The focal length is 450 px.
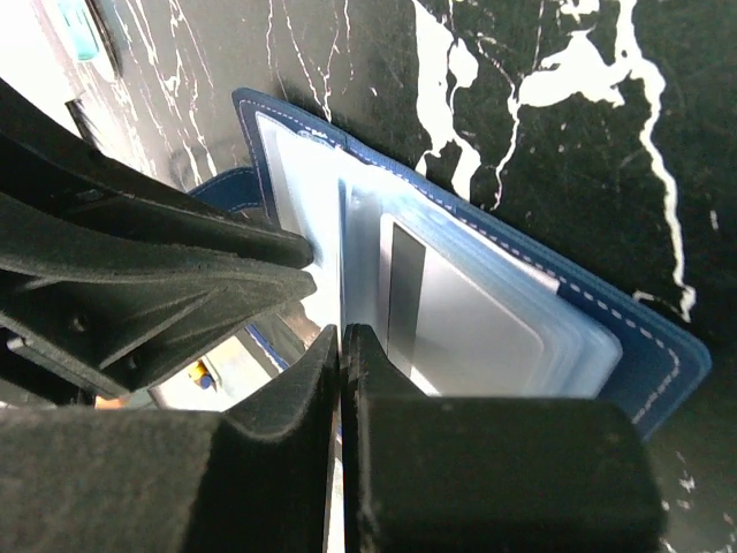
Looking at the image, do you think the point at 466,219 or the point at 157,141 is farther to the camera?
the point at 157,141

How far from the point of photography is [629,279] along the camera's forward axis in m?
0.09

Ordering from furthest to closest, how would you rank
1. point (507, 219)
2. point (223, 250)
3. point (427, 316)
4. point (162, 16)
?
1. point (162, 16)
2. point (223, 250)
3. point (427, 316)
4. point (507, 219)

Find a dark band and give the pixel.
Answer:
(404, 283)

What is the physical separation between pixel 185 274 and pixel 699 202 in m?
0.13

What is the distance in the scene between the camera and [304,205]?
0.551 feet

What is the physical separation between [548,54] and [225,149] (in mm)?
178

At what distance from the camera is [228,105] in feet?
0.64

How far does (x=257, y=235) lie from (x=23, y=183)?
7.2 centimetres

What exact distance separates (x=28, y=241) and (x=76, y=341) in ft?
0.13

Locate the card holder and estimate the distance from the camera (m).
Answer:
[668, 369], 0.082 m

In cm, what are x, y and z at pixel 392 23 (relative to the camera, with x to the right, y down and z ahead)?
(0.5, -5.8, 10.1)

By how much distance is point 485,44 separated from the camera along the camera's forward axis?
0.281 ft

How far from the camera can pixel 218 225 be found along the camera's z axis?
0.16 meters

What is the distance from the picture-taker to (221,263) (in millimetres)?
149

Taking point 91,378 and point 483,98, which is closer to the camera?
point 483,98

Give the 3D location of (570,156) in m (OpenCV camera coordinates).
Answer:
(0.037, -0.023, 0.083)

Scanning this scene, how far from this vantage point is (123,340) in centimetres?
15.0

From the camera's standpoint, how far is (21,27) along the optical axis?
0.49m
